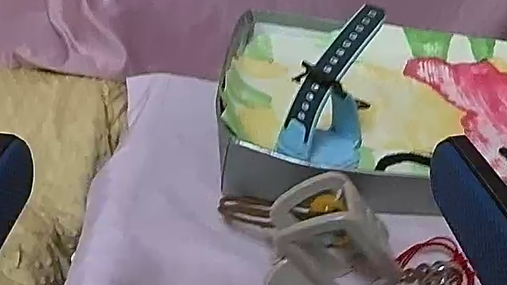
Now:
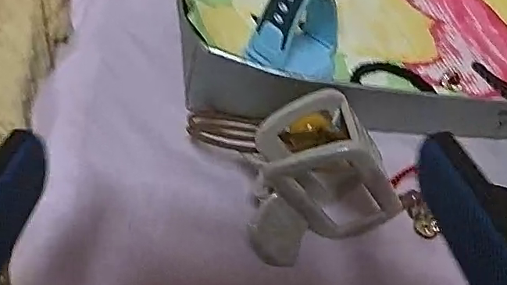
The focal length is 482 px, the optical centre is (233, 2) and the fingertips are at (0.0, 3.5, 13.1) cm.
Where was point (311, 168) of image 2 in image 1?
[319, 239]
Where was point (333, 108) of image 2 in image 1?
[336, 187]
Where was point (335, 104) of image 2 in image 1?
[337, 183]
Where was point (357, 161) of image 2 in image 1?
[351, 229]
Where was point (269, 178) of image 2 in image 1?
[280, 246]
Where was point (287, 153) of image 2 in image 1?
[292, 223]
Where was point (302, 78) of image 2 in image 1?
[323, 167]
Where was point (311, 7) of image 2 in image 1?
[334, 105]
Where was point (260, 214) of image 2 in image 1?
[271, 277]
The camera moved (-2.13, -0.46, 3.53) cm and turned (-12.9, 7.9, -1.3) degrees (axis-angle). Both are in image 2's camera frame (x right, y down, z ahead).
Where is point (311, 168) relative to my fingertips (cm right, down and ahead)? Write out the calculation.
In image 1: (319, 239)
Lens distortion: significant, but it mostly cancels in the depth
With the camera's turn undone = (319, 239) rotated by (12.9, -7.9, 1.3) degrees = (244, 114)
Disparity in x = 244 - 311 = -67 px
Pixels from centre = 244 - 233 = 11 px
Depth = (focal length × move right - pixels from centre × move ahead) / disparity = (482 × (-2.13) - 11 × 3.53) / (-67) = (-1026.66 - 38.83) / (-67) = -1065.49 / (-67) = 15.9 cm
Right of the camera ≈ 2.7 cm
Down from the camera ≈ 5.8 cm
Offset = (right, down, depth) - fingertips = (2.7, 5.8, 15.9) - (0.0, 3.5, 13.1) = (2.7, 2.3, 2.8) cm
Would the fingertips close on that exact spot? no
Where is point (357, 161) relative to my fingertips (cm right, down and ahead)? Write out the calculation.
In image 1: (351, 229)
Lens distortion: significant, but it mostly cancels in the depth
With the camera's turn undone = (351, 229) rotated by (12.9, -7.9, 1.3) degrees = (273, 105)
Disparity in x = 273 - 357 = -84 px
Pixels from centre = 273 - 233 = 40 px
Depth = (focal length × move right - pixels from centre × move ahead) / disparity = (482 × (-2.13) - 40 × 3.53) / (-84) = (-1026.66 - 141.2) / (-84) = -1167.86 / (-84) = 13.9 cm
Right of the camera ≈ 3.8 cm
Down from the camera ≈ 4.9 cm
Offset = (right, down, depth) - fingertips = (3.8, 4.9, 13.9) - (0.0, 3.5, 13.1) = (3.8, 1.4, 0.8) cm
Would the fingertips close on that exact spot? maybe
